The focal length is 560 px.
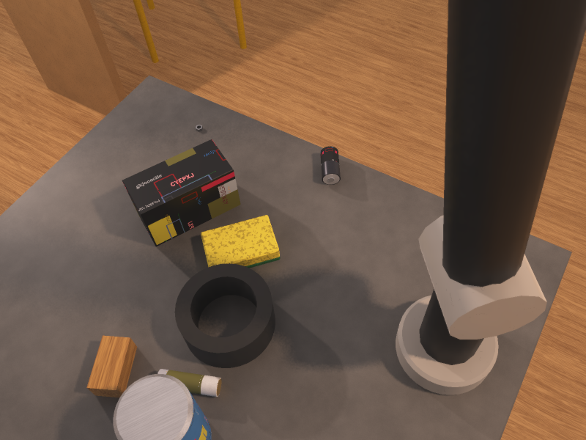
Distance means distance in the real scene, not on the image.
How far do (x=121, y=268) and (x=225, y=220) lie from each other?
0.491 ft

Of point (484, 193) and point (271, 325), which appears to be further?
point (271, 325)

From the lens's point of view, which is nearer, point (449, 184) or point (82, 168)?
point (449, 184)

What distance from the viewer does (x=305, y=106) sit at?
218.4 cm

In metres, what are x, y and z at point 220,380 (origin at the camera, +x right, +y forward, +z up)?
(-0.081, 0.627, -0.181)

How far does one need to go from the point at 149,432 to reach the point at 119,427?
0.028 m

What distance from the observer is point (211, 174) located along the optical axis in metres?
0.709

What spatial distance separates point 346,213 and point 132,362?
0.331m

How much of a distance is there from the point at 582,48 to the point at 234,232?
215.3cm

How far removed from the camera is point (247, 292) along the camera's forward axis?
675 mm

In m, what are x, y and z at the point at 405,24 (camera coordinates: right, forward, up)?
(0.492, 2.441, 0.855)

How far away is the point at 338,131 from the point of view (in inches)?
82.76

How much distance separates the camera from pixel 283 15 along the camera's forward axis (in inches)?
98.99

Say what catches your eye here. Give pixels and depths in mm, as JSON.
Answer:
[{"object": "box", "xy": [183, 191], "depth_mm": 695}, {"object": "block", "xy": [112, 367], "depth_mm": 622}, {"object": "sponge", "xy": [242, 243], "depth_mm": 711}]

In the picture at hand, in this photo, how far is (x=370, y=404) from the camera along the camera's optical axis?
0.614 metres

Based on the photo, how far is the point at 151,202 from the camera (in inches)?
27.08

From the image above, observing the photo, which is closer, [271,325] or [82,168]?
[271,325]

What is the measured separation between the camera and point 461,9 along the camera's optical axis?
24.9 centimetres
